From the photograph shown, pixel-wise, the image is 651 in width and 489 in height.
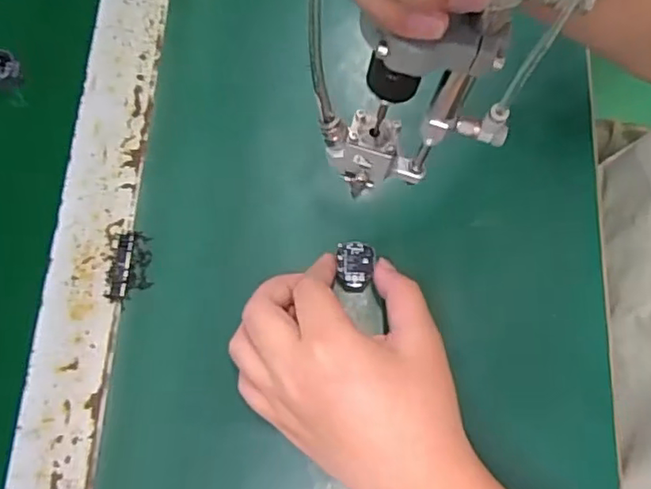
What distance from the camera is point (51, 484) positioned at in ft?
1.091

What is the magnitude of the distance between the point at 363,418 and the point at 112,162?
234 millimetres

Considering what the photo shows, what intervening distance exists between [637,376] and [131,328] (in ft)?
0.997

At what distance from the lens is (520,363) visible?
0.350 meters

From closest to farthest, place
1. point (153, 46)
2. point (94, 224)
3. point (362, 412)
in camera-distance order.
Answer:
1. point (362, 412)
2. point (94, 224)
3. point (153, 46)

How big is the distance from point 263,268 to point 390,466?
0.153 metres

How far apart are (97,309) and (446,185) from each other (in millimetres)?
230

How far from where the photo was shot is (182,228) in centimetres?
37.8

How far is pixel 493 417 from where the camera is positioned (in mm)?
337

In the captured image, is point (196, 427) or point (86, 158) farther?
point (86, 158)

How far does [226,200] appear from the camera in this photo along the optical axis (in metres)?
0.385

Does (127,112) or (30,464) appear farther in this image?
(127,112)

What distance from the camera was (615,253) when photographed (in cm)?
40.4

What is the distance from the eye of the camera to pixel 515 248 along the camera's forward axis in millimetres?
367

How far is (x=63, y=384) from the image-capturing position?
34.8cm

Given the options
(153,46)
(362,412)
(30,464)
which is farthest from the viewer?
(153,46)

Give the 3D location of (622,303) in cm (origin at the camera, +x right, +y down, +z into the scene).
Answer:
(19.1, 3.8, 37.8)

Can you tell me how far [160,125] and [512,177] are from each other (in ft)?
0.763

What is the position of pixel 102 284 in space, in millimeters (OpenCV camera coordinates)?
(-138, 25, 364)

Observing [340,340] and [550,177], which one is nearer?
[340,340]

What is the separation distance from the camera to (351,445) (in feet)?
0.938

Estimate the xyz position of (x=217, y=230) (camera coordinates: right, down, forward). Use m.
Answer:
(-0.070, -0.009, 0.381)

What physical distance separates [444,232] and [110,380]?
0.223 m
